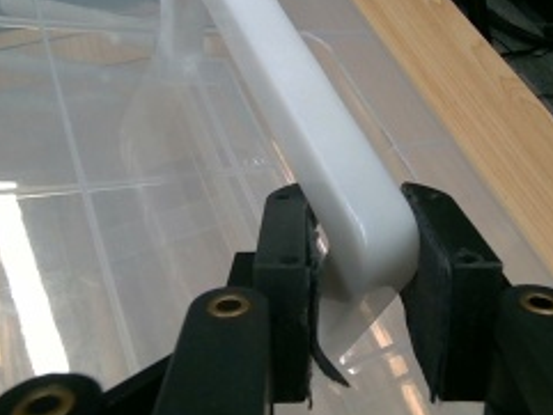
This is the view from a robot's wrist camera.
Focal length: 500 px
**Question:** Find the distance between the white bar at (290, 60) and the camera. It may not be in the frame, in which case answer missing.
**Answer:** 0.121 m

